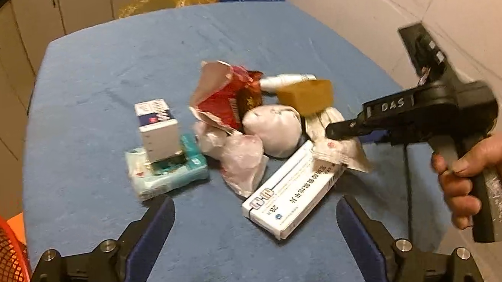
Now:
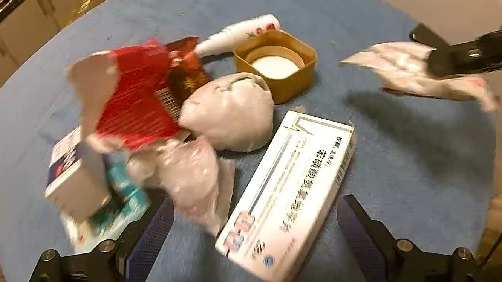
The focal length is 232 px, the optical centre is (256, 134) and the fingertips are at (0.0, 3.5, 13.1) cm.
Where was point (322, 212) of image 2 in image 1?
[317, 197]
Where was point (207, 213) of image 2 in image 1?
[245, 182]
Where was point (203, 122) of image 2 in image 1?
[259, 127]
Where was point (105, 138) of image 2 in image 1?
[203, 113]
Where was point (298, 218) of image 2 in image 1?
[301, 197]
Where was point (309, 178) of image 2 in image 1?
[312, 178]
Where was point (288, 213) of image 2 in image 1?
[296, 193]
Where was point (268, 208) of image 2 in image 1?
[283, 188]
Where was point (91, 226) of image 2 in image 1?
[153, 168]
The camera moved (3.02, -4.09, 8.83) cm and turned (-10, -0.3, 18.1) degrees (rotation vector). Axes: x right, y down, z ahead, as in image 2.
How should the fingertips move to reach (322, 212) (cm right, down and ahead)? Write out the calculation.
Same point in image 1: (317, 197)
Lens distortion: small
Corrected for the turn = (317, 197) rotated by (10, 0.3, -18.1) degrees = (327, 134)
Parallax in y = 134 - 212 = -78 px
Pixels from centre = 134 - 134 = 0 px
Depth = (focal length · move down - pixels from centre · move ahead) / parallax = (232 · (-4.09) - 0 · 8.83) / (-78) = (-948.88 - 0) / (-78) = -948.88 / (-78) = 12.2 cm
Right of the camera ≈ 3.8 cm
Down from the camera ≈ 4.4 cm
Offset = (right, down, depth) - fingertips = (3.8, 4.4, 12.2) - (0.0, 3.5, 13.1) = (3.8, 0.9, -0.9) cm
Between the fingers? maybe
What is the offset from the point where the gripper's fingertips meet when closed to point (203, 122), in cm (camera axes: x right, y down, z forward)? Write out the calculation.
Same point in image 1: (259, 127)
Lens distortion: small
Corrected for the turn = (259, 127) rotated by (10, 0.3, -18.1) degrees = (251, 86)
Parallax in x = 251 - 203 = 48 px
Pixels from centre = 251 - 256 = -5 px
Depth = (focal length · move right - pixels from centre · move ahead) / parallax = (232 · 3.02 - (-5) · 8.83) / 48 = (700.64 - (-44.15)) / 48 = 744.79 / 48 = 15.5 cm
Right of the camera = (x - centre x) · depth / focal length = (203 - 256) · 15.5 / 232 = -3.5 cm
Down from the camera = (y - centre y) · depth / focal length = (122 - 134) · 15.5 / 232 = -0.8 cm
Offset = (right, down, depth) - fingertips = (-3.5, -0.8, 15.5) - (0.0, 3.5, 13.1) = (-3.5, -4.3, 2.4) cm
Between the fingers? no
